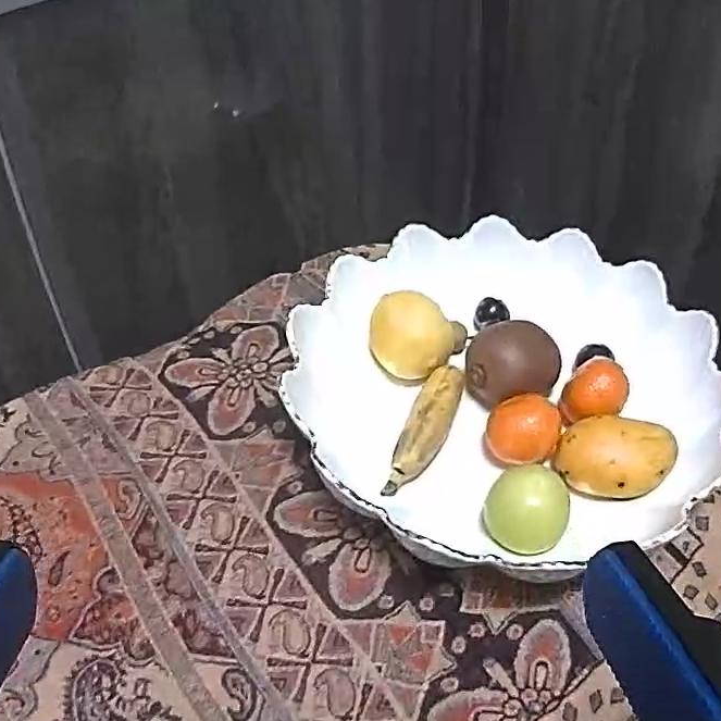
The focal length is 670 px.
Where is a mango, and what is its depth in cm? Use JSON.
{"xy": [614, 455], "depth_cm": 35.2}
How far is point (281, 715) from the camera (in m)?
0.298
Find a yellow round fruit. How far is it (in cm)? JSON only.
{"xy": [406, 334], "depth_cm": 42.8}
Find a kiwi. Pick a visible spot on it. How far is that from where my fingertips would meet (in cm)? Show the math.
Where the fingertips would meet: at (308, 529), depth ≈ 13.1 cm
Kiwi: at (511, 360), depth ≈ 40.3 cm
Forward = object depth - fingertip depth = 40.3 - 13.1 = 27.2 cm
Right of the fingertips ≈ 12.6 cm
Down from the fingertips ≈ -3.2 cm
Distance = √(forward² + right² + down²) = √(27.2² + 12.6² + (-3.2)²) = 30.1 cm
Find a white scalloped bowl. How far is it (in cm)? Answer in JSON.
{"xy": [676, 367], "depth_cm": 40.1}
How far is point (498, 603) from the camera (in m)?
0.338
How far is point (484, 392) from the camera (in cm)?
41.5
